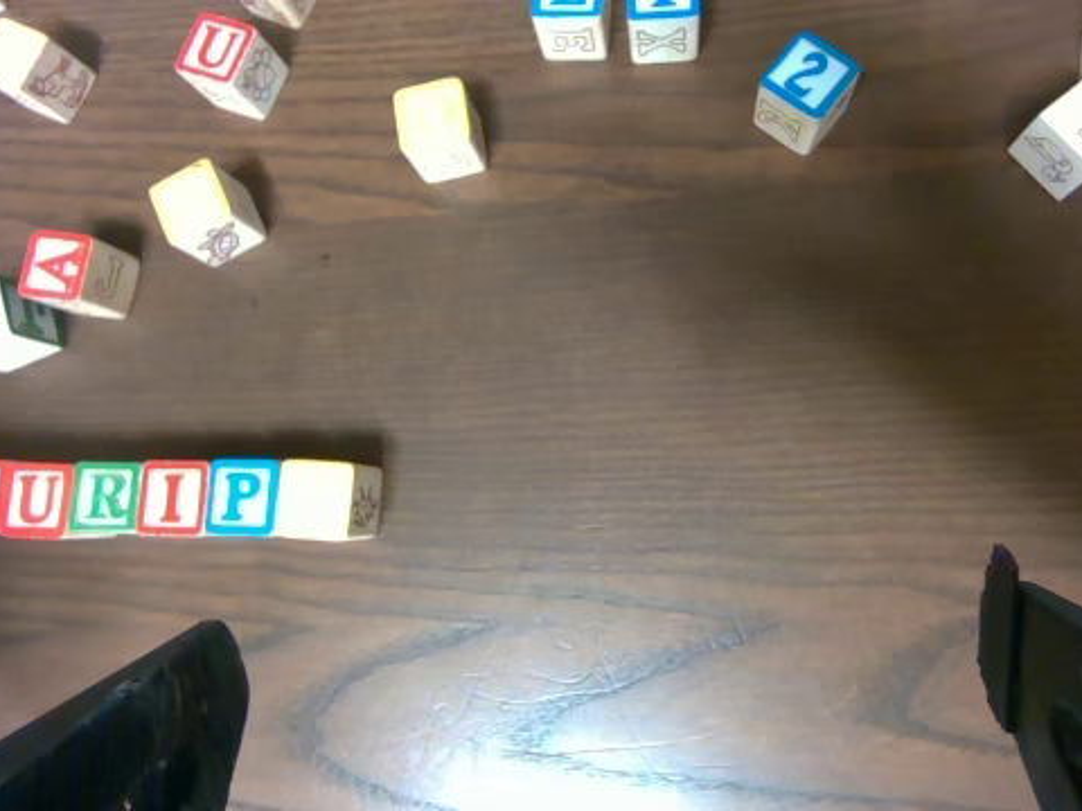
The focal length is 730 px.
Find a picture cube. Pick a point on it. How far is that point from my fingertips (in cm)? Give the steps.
Where the fingertips would meet: pixel (595, 671), depth ≈ 9.5 cm
Picture cube: pixel (812, 77), depth ≈ 29.0 cm
Ahead = object depth − fingertip depth = 29.0 − 9.5 = 19.5 cm
Right of the fingertips ≈ 8.6 cm
Down from the fingertips ≈ -16.4 cm
Total distance = √(ahead² + right² + down²) = √(19.5² + 8.6² + (-16.4)²) = 26.9 cm
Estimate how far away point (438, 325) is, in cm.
32.2
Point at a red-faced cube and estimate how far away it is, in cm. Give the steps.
Location: (80, 273)
Edge pixels: (69, 309), (90, 238)
Span in the image = √((90 − 69)² + (309 − 238)²) = 74 px
True span ≈ 3.2 cm
Distance = focal length × true span ÷ span in the image = 730 × 3.2 ÷ 74 = 31.6 cm
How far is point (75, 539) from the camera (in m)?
0.33
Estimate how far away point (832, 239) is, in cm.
31.0
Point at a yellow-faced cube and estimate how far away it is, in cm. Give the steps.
Location: (440, 134)
Edge pixels: (427, 84), (451, 178)
Span in the image = √((451 − 427)² + (178 − 84)²) = 97 px
True span ≈ 3.9 cm
Distance = focal length × true span ÷ span in the image = 730 × 3.9 ÷ 97 = 29.4 cm
